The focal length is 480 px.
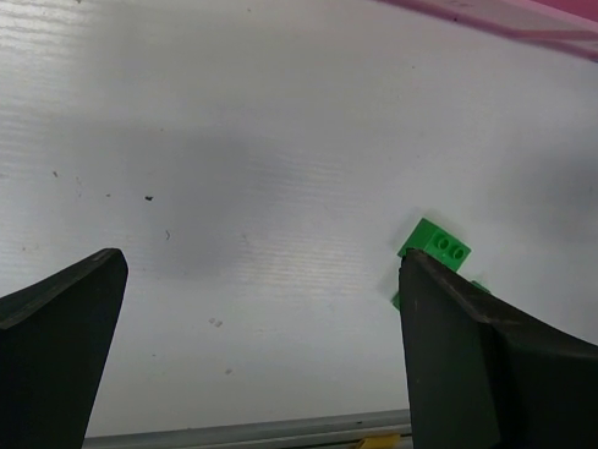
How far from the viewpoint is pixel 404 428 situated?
1.352ft

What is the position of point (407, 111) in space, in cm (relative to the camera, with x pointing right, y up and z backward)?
(6.8, 7.0, -30.4)

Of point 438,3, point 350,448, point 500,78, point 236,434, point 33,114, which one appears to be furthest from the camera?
point 350,448

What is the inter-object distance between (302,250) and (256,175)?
0.198 ft

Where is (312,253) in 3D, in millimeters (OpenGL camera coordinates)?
(8, -19, -314)

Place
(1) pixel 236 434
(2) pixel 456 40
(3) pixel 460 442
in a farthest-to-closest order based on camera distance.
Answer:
1. (1) pixel 236 434
2. (2) pixel 456 40
3. (3) pixel 460 442

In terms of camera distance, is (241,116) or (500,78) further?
(500,78)

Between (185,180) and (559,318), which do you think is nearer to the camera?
(185,180)

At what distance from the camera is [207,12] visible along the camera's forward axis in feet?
0.79

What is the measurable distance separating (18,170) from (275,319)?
179 mm

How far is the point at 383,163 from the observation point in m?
0.31

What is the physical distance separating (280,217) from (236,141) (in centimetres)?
5.6

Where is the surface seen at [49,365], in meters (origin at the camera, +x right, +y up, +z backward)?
(-0.053, -0.030, -0.100)

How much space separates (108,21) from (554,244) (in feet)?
1.18

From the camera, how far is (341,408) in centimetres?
37.2

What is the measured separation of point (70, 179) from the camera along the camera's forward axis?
0.796 ft

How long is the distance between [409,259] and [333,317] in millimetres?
212

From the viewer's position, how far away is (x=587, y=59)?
34.2 centimetres

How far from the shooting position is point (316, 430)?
1.220 feet

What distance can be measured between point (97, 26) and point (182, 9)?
0.04 metres

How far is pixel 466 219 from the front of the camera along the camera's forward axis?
352 mm

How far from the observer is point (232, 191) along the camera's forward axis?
0.914 ft

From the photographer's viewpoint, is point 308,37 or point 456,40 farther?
point 456,40
